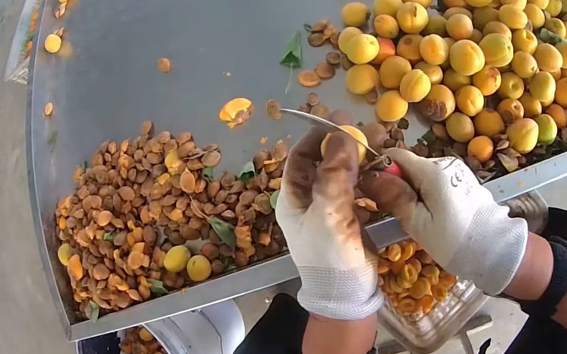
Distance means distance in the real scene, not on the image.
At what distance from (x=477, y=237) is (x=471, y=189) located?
3.6cm

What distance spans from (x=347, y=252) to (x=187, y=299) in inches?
9.51

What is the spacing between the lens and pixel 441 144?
34.8cm

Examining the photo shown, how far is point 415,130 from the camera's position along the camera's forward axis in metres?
0.363

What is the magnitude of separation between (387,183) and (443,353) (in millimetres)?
746

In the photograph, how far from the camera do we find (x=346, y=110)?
0.387 m

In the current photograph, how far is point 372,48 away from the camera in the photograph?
0.338 meters

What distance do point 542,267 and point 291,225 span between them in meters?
0.198

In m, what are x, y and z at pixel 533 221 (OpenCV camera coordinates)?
(0.454, 0.071, 0.451)

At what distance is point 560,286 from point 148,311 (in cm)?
45.4

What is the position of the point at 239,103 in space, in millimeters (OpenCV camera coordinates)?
(-58, -94, 401)

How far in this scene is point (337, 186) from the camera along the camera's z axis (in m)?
0.209

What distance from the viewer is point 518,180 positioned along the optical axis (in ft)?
0.915

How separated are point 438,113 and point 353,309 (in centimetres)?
24.7

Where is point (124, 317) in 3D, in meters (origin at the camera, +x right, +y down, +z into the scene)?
(-0.232, 0.184, 0.377)

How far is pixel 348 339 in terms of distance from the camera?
20.8 cm

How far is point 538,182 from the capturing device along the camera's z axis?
0.275 metres

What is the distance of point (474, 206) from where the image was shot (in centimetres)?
19.7
